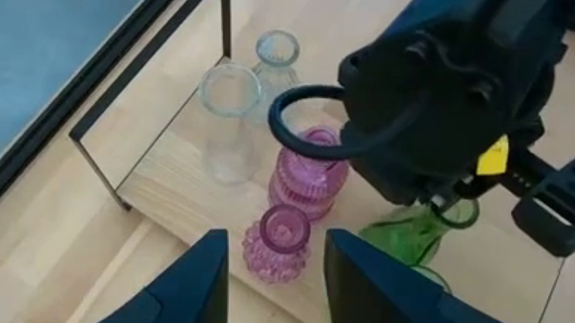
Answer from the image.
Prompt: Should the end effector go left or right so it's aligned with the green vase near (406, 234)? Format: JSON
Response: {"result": "right"}

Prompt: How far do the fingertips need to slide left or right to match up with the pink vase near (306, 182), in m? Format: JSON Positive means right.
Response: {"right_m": 0.051}

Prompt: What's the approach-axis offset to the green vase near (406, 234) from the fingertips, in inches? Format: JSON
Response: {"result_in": 9.5}

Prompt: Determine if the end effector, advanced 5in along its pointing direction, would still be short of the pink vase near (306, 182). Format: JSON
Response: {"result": true}

